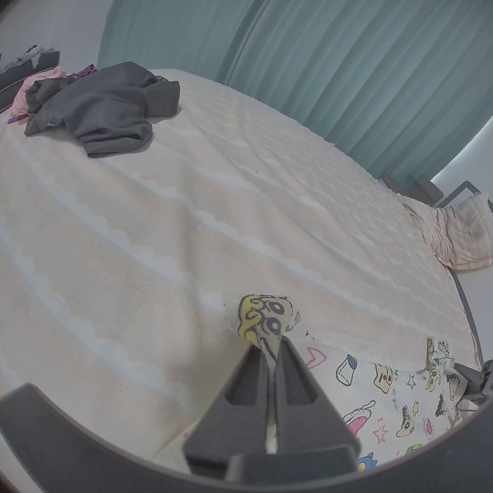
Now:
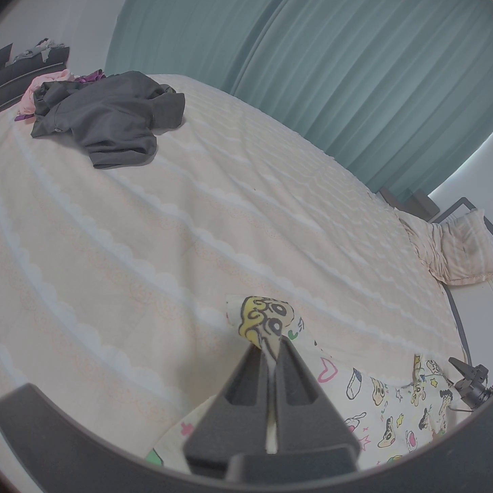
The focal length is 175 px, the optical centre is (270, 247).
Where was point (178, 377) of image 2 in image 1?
[182, 371]
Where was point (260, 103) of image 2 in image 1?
[255, 93]
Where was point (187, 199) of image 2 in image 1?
[186, 183]
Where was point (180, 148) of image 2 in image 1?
[177, 134]
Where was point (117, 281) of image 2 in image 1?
[112, 268]
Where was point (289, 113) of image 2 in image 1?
[286, 102]
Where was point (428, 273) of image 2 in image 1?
[435, 257]
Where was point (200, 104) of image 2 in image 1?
[195, 94]
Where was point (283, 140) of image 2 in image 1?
[282, 127]
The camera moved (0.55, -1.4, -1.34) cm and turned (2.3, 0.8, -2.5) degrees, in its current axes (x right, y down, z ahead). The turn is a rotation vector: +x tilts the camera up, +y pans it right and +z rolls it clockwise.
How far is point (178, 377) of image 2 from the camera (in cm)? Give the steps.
In image 1: (182, 371)
Lens distortion: too large to triangulate
Estimated depth: about 10.4 cm
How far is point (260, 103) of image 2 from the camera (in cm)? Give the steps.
In image 1: (255, 93)
Lens distortion: too large to triangulate
Estimated depth: about 100.8 cm
